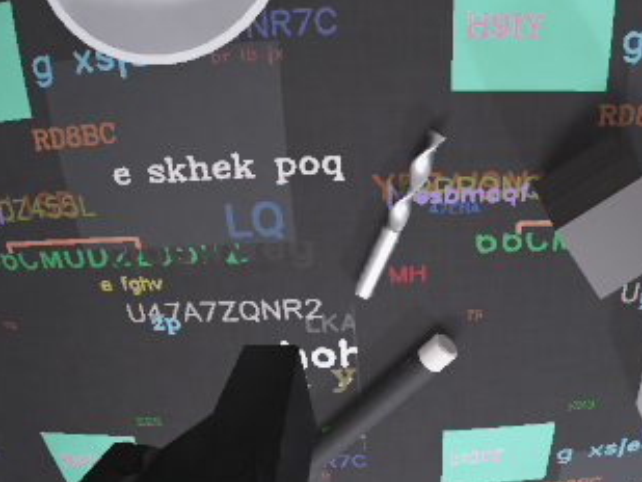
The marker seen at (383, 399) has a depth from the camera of 0.275 m.
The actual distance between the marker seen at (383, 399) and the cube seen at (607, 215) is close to 0.129 m.
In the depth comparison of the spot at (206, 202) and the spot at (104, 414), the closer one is the spot at (206, 202).
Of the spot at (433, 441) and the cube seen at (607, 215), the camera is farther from the spot at (433, 441).
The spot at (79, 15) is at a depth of 0.189 m.
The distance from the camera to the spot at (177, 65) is 0.217 m.
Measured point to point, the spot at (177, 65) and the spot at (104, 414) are 0.181 m apart.
